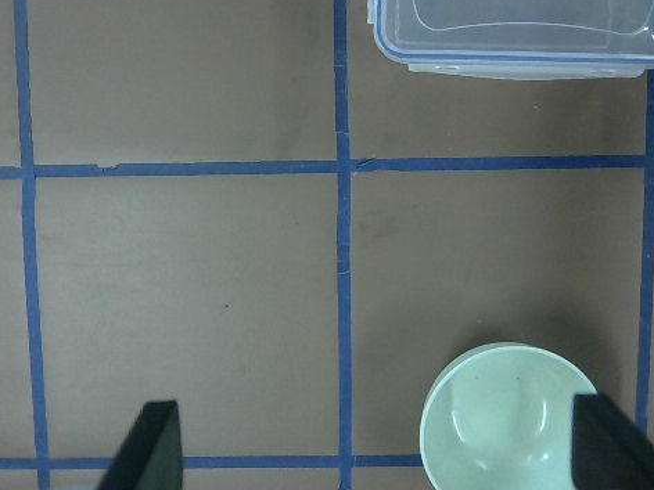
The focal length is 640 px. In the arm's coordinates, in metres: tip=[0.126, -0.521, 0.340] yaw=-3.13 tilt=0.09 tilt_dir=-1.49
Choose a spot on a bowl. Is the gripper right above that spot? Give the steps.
Bowl: pixel (495, 422)
Spot straight below the gripper: (344, 242)
Error right in the picture ≈ 0.114 m
Error up in the picture ≈ -0.144 m
Picture right, in the arm's axes = (cos(yaw), sin(yaw)) = (cos(-3.13), sin(-3.13)) = (-1.000, -0.012)
Picture up, in the arm's axes = (-sin(yaw), cos(yaw)) = (0.012, -1.000)
Move = error right · picture right + error up · picture up = 0.114 · (-1.000, -0.012) + (-0.144) · (0.012, -1.000) = (-0.116, 0.143) m
Target = tip + move = (0.126, -0.521) + (-0.116, 0.143) = (0.010, -0.378) m
Length of the move = √((-0.116)² + 0.143²) = 0.184 m
Lined up (within 0.02 m)? 0.184 ≥ 0.02, so no
